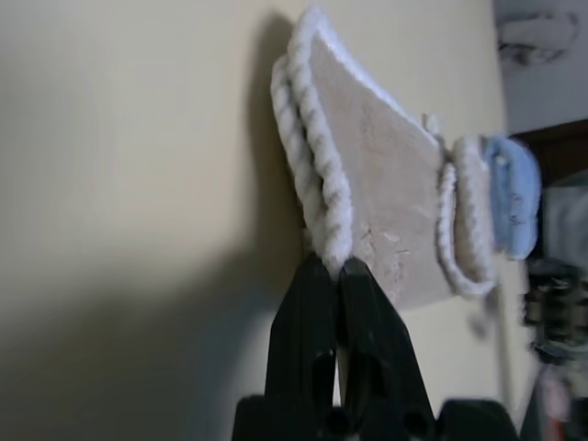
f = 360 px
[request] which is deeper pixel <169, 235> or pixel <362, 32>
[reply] Pixel <362, 32>
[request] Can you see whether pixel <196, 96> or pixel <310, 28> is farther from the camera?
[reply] Pixel <310, 28>
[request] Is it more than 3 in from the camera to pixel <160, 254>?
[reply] Yes
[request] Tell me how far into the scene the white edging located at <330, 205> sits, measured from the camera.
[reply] 4.6 in
